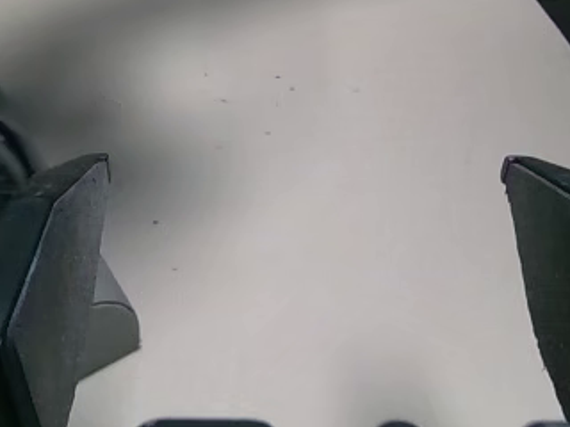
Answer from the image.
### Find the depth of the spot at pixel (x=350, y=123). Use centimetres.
roughly 25.8 cm

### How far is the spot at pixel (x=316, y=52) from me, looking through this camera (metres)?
roughly 0.294 m

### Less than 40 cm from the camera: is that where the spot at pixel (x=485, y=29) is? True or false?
true

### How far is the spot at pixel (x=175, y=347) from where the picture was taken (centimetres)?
roughly 19.4 cm

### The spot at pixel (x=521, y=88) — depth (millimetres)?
roughly 267 mm

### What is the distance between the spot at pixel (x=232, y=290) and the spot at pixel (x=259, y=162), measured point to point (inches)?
roughly 2.2 in

